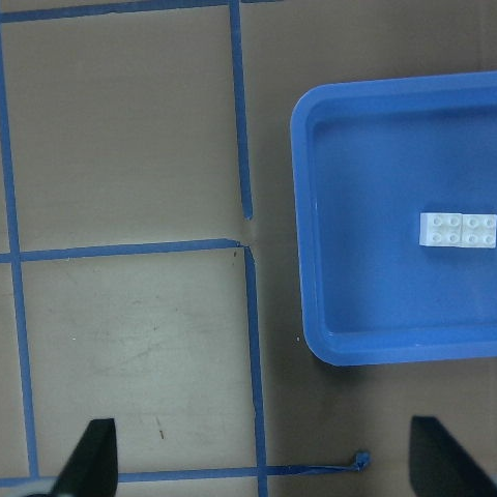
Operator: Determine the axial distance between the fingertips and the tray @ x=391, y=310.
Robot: The tray @ x=391, y=310 is 32.7 cm ahead.
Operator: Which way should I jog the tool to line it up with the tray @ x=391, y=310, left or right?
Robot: Going by the photo, right.
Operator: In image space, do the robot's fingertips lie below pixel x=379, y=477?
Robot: No.
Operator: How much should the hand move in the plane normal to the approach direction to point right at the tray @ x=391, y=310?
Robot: It's 15.1 cm right and 4.0 cm down.
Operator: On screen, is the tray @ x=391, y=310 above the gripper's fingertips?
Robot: Yes.
